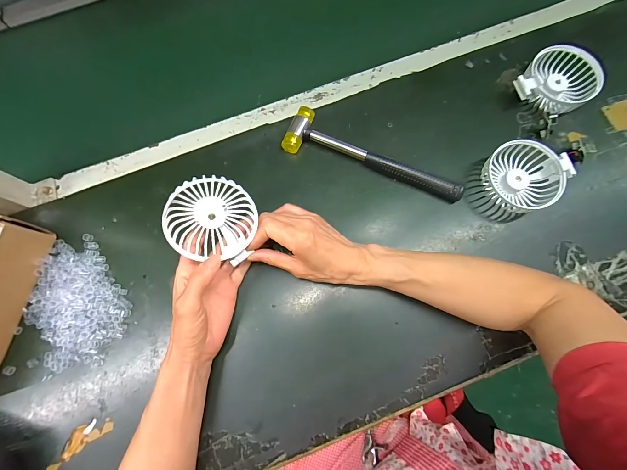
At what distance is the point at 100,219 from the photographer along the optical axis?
1.269 ft

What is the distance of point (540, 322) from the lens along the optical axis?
286mm

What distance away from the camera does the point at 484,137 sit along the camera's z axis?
0.414 meters

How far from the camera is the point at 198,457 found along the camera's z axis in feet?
1.040

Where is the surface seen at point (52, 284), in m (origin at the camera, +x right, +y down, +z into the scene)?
(-0.318, 0.061, 0.355)

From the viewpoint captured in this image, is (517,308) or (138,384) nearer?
(517,308)

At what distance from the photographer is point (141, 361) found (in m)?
0.345

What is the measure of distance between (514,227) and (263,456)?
0.406 meters

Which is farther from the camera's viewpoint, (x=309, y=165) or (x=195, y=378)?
(x=309, y=165)

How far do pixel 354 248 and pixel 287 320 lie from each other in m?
0.122

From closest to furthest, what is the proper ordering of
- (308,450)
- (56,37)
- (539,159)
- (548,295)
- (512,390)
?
1. (548,295)
2. (308,450)
3. (539,159)
4. (56,37)
5. (512,390)

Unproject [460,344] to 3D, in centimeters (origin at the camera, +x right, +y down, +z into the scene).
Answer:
(17.1, 12.8, 33.9)

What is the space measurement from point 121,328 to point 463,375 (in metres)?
0.404

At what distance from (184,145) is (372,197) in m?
0.281

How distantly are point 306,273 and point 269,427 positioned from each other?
17.6 cm

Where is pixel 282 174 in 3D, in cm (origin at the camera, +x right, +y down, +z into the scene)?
(-4.3, -8.4, 40.3)

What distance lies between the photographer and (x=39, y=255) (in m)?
0.361

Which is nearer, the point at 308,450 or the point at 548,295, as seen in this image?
the point at 548,295

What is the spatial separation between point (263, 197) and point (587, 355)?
35.8 cm

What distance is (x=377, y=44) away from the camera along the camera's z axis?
0.544 m

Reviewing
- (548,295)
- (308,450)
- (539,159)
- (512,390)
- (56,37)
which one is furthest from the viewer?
(512,390)

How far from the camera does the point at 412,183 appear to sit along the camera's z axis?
0.386 m

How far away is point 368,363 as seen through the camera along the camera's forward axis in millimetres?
338
